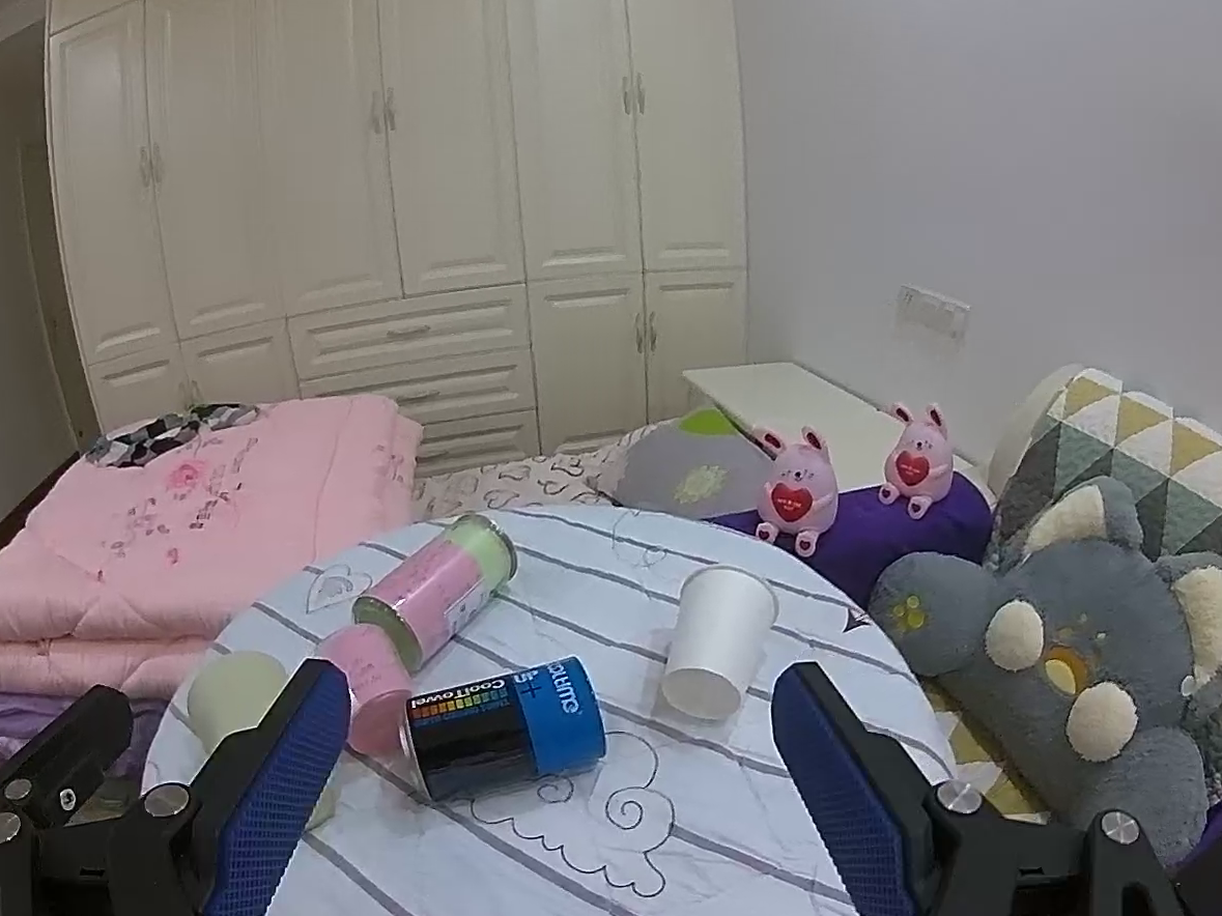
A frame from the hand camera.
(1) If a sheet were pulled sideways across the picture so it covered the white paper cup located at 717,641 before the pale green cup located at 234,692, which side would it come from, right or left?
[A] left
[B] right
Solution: B
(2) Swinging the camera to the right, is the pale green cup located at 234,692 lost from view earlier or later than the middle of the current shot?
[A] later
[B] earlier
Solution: B
